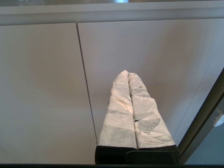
The spot at (89, 104) is less than 400 millimeters from camera, true? Yes or no? Answer: no
Let me know whether the cabinet doors seen at (35, 81) is farther from the camera than 300 millimeters. Yes or no? Answer: yes
In the actual world, the cabinet doors seen at (35, 81) are how far from the spot at (93, 49)? Use a full sentence. Answer: The real-world distance between the cabinet doors seen at (35, 81) and the spot at (93, 49) is approximately 241 millimeters.
Depth reading at the spot at (220, 105)? Use a full sentence. Answer: By my estimate, the spot at (220, 105) is 642 millimeters from the camera.
The spot at (91, 28) — depth? Use a full sentence. Answer: Measured from the camera, the spot at (91, 28) is 409 millimeters away.
